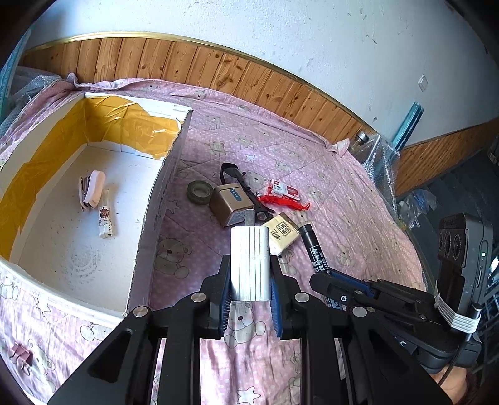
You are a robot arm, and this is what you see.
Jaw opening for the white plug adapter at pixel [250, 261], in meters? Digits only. 0.021
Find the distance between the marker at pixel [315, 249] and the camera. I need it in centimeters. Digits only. 17.4
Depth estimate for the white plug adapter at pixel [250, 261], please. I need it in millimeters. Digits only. 100
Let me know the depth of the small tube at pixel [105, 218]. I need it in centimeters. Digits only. 21.2
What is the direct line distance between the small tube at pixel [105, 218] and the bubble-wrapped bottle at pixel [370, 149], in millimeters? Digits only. 1144
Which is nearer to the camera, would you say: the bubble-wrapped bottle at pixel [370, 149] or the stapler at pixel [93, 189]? stapler
